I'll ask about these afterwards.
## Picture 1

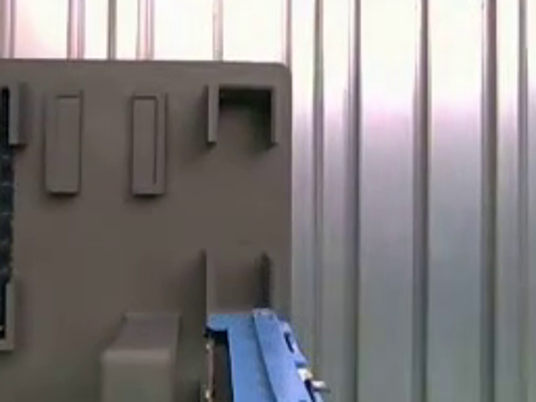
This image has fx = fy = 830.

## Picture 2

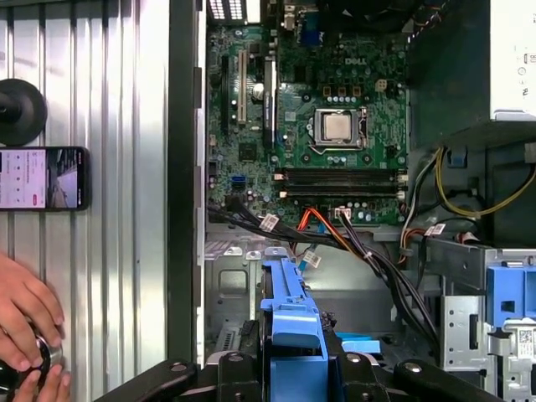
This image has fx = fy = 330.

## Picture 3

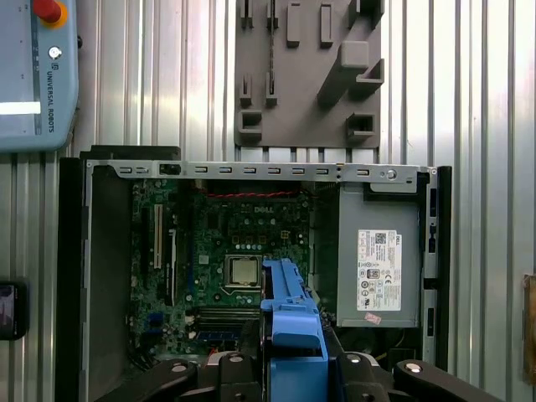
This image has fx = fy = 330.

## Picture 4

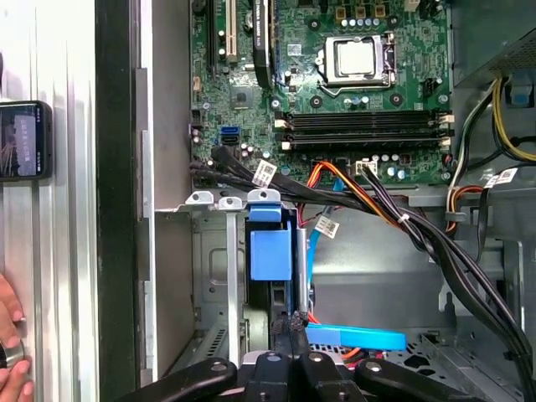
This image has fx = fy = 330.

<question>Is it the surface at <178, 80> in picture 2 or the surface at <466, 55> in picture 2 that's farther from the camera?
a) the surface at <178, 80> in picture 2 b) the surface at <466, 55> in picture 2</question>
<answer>b</answer>
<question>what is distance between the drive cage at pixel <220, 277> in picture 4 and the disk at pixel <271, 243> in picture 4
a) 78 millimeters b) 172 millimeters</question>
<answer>b</answer>
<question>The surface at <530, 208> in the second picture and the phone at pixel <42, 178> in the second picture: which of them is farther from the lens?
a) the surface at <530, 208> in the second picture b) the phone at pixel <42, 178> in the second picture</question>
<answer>b</answer>
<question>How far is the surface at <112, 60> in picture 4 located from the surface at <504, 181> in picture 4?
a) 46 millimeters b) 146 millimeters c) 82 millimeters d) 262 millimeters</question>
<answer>d</answer>
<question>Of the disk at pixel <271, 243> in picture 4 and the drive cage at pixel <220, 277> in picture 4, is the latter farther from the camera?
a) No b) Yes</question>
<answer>b</answer>
